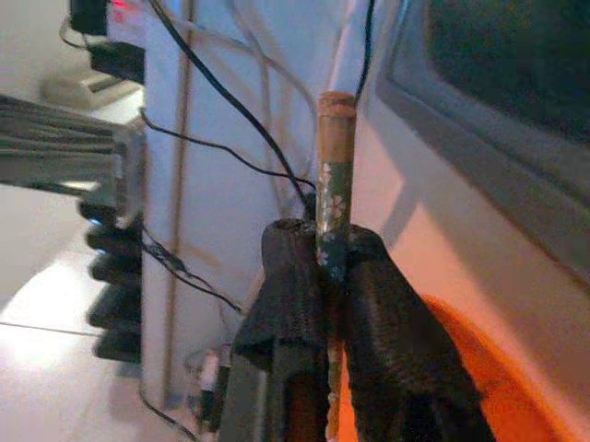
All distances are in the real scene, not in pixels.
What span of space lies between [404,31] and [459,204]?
206mm

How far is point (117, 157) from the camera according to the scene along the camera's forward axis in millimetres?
401

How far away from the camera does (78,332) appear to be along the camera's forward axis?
31.83 inches

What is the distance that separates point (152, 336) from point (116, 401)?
20.5cm

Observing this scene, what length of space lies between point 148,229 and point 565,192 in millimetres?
468

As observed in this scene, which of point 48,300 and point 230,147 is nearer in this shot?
point 230,147

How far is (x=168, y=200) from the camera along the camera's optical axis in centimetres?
46.9

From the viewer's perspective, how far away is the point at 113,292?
2.217 ft

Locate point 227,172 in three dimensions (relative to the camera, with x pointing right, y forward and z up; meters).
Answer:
(-0.085, 0.451, 0.061)

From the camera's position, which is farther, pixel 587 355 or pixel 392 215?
pixel 392 215

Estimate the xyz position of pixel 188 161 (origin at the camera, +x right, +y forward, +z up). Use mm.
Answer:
(-131, 444, 74)

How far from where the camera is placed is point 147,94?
40.3 centimetres

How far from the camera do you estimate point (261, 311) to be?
0.220 ft

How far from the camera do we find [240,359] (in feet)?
0.205

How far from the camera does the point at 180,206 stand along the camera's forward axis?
477mm

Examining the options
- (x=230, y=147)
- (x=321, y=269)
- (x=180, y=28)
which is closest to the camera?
(x=321, y=269)

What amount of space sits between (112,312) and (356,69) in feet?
1.861
